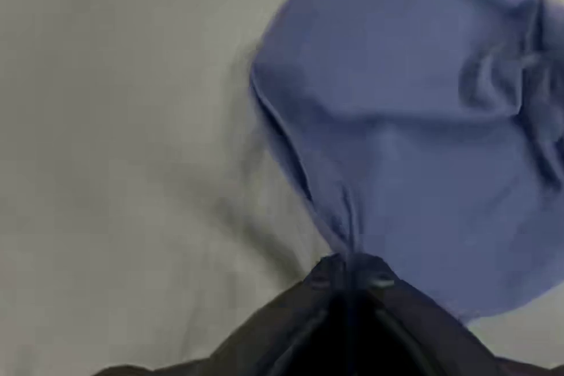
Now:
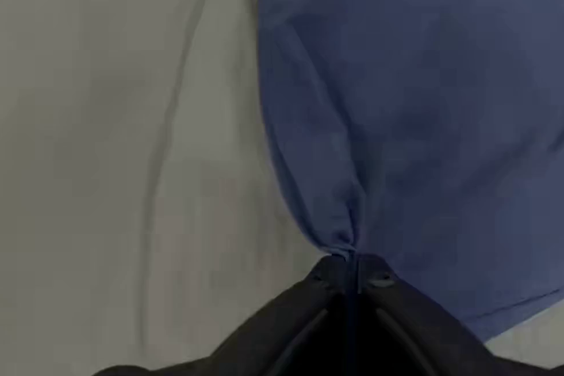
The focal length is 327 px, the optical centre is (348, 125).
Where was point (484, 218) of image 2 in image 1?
[372, 49]
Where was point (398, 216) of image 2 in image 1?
[289, 29]
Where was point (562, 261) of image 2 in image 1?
[461, 117]
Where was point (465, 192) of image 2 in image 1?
[355, 27]
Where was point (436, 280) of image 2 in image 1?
[317, 83]
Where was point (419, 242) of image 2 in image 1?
[305, 51]
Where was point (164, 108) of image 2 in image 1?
out of view
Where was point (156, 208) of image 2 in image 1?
out of view
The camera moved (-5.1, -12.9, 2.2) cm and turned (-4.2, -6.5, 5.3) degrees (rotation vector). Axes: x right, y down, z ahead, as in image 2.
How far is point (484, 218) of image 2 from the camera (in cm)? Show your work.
In image 1: (372, 49)
Lens distortion: too large to triangulate
Depth ~ 19.0 cm
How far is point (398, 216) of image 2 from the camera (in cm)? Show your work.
In image 1: (289, 29)
Lens distortion: small
With the camera's turn undone = (289, 29) rotated by (4.2, 6.5, -5.3) degrees = (316, 8)
Shift in y = 8 - 216 = -208 px
Pixels from centre = 8 - 125 = -117 px
Depth = (focal length * move down - pixels from centre * move ahead) / shift = (327 * (-12.9) - (-117) * 2.2) / (-208) = (-4218.3 - (-257.4)) / (-208) = -3960.9 / (-208) = 19.0 cm
